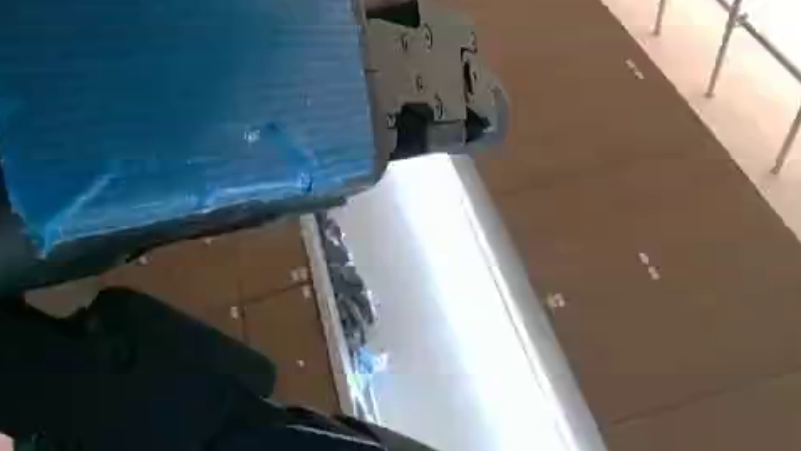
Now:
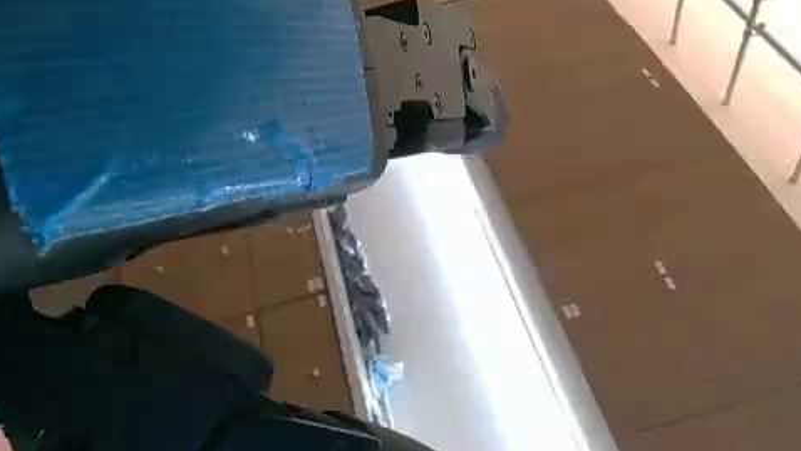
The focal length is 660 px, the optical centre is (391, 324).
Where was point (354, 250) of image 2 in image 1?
[338, 241]
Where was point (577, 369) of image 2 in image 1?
[561, 359]
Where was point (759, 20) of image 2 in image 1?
[742, 12]
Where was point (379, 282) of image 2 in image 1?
[363, 273]
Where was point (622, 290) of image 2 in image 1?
[606, 280]
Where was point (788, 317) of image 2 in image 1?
[769, 307]
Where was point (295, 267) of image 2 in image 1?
[279, 258]
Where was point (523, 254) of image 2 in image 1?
[508, 244]
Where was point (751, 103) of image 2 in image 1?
[734, 95]
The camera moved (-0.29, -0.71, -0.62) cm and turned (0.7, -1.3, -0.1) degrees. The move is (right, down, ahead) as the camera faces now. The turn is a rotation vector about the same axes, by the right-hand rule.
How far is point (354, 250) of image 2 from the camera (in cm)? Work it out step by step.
Match in image 1: (338, 241)
Lens distortion: small
Corrected for the turn = (338, 241) rotated by (-0.7, 1.3, 0.1) degrees = (353, 249)
Parallax in x = 353 − 354 = -1 px, too small to triangulate
Estimated depth ≈ 276.2 cm
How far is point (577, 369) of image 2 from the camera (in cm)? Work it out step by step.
Match in image 1: (561, 359)
Lens distortion: small
Corrected for the turn = (561, 359) rotated by (-0.7, 1.3, 0.1) degrees = (577, 368)
Parallax in y = 368 − 369 = -1 px, too small to triangulate
Estimated depth ≈ 212.0 cm
